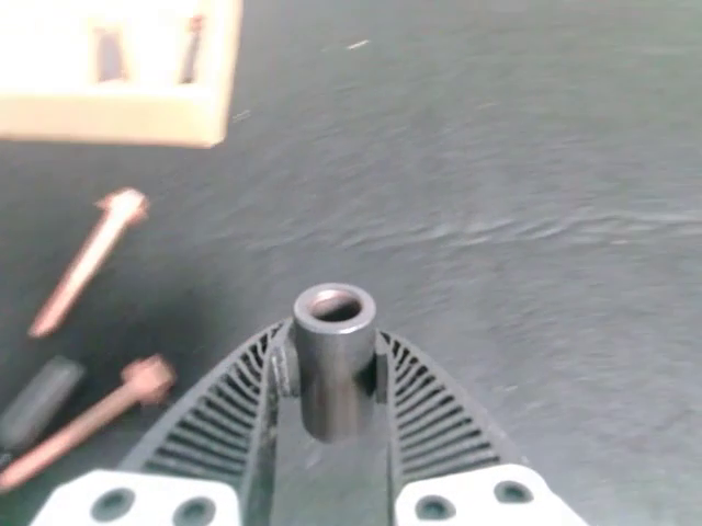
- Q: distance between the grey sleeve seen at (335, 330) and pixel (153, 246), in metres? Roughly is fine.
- 0.17 metres.
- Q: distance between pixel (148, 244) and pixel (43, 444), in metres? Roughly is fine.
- 0.10 metres.
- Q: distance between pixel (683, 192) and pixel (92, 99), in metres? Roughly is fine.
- 0.32 metres.
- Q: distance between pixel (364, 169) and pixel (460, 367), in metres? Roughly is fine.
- 0.12 metres.
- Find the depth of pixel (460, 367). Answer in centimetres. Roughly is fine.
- 23 centimetres.
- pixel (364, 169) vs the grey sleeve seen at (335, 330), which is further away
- Pixel (364, 169).
